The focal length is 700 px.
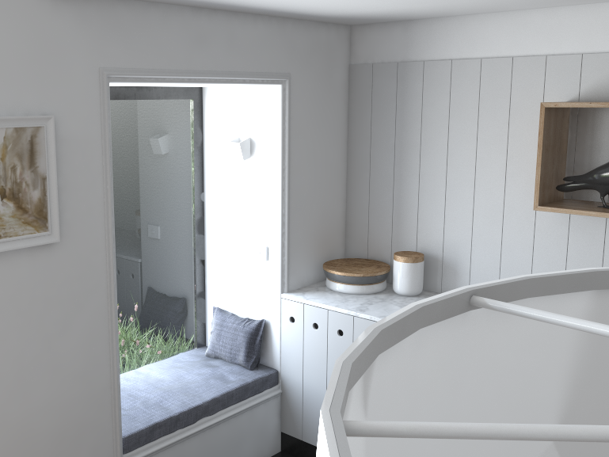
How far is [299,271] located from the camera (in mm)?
3778

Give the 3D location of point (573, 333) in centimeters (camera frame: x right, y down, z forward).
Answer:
(14, 6, 39)

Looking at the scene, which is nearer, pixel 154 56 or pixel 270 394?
pixel 154 56

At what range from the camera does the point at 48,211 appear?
252cm

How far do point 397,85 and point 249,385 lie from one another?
5.71 ft

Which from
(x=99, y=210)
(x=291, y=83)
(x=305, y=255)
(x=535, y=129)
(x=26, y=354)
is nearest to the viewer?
(x=26, y=354)

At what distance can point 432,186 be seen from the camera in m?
3.68

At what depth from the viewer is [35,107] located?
8.01 ft

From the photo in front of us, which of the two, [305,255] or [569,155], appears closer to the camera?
[569,155]

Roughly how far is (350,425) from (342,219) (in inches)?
151

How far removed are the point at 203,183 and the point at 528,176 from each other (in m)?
1.71

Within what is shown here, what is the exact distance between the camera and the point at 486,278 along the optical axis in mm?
3568

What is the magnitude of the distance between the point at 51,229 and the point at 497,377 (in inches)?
94.4

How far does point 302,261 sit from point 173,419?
109 centimetres

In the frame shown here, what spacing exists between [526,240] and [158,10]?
78.3 inches

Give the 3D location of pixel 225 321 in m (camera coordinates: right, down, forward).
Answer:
(-0.44, 0.51, 3.87)

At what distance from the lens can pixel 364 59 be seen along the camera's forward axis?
3.84m

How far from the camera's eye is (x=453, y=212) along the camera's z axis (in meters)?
3.63

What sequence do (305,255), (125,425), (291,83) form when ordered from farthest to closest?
(305,255), (291,83), (125,425)

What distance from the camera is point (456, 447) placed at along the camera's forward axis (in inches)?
14.5

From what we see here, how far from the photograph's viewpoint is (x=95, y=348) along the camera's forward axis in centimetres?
278

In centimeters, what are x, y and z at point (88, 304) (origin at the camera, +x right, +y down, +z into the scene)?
(-86, 30, 273)

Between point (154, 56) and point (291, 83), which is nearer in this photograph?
point (154, 56)
